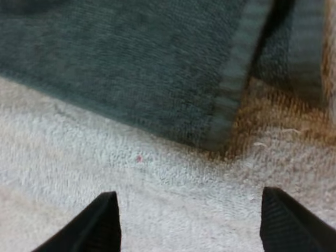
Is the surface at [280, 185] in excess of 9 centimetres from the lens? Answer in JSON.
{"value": true}
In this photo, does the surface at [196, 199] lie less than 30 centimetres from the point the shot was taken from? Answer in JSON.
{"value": true}
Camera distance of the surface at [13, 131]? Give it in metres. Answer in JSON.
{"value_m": 0.223}
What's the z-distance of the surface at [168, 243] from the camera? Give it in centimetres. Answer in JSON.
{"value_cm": 19.4}
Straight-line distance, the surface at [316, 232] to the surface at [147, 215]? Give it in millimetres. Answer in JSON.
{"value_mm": 130}
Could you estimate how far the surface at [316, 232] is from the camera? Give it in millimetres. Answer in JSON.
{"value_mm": 80}
